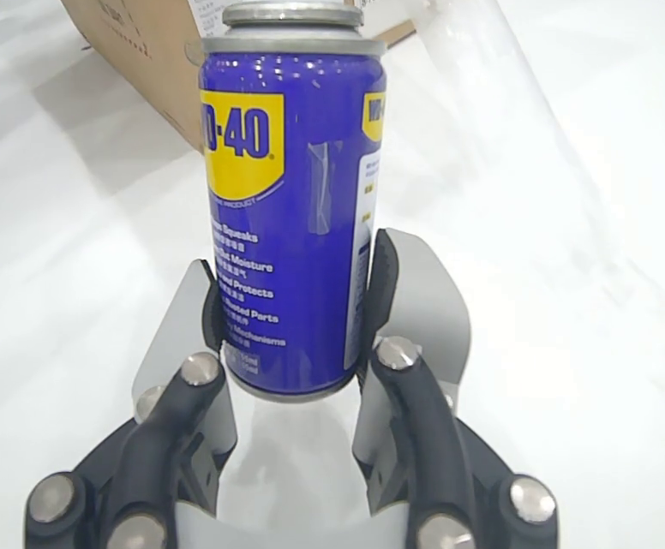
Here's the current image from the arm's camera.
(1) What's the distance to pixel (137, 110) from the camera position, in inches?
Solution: 12.6 inches.
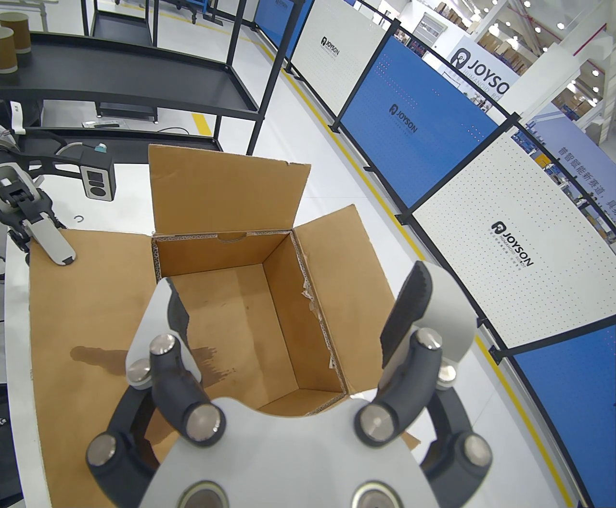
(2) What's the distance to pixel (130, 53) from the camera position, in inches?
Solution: 28.0 inches.
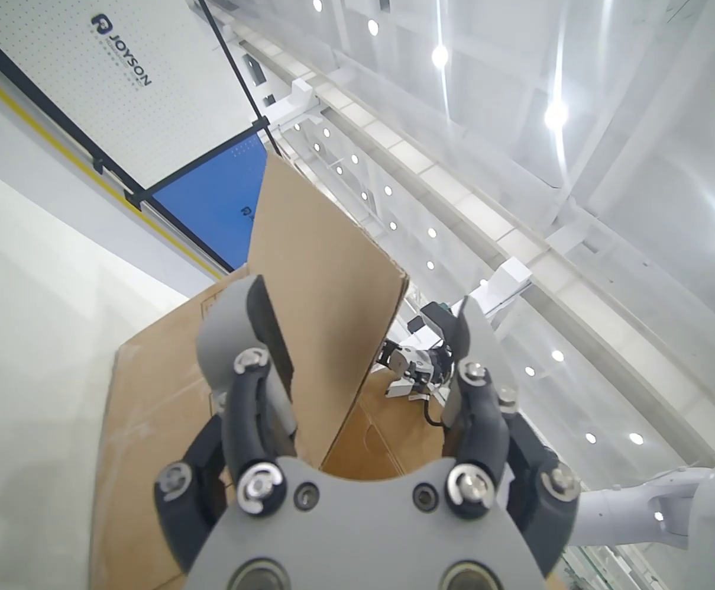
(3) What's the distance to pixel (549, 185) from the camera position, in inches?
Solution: 234.9 inches.
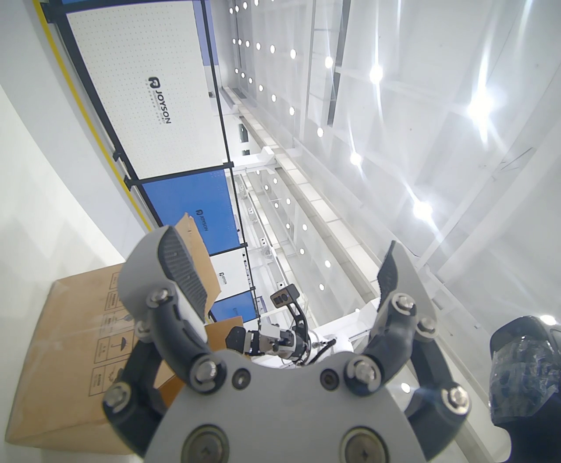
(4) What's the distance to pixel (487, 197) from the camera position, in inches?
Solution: 186.8 inches.
